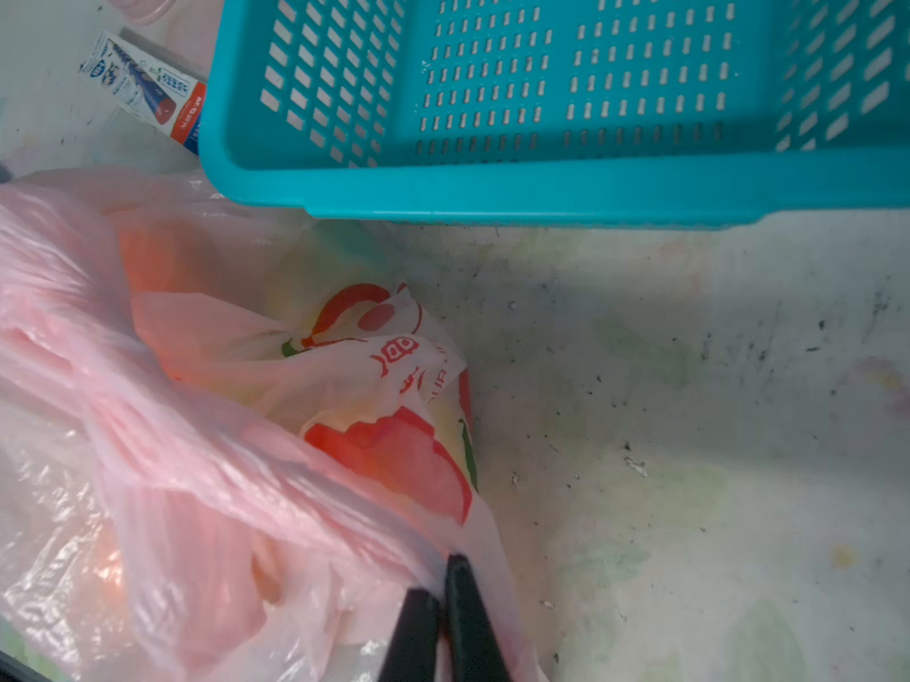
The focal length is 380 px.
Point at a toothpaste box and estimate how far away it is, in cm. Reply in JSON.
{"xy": [153, 88], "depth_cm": 32.5}
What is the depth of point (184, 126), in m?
0.304
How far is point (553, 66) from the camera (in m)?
0.224
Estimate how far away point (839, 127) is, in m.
0.139
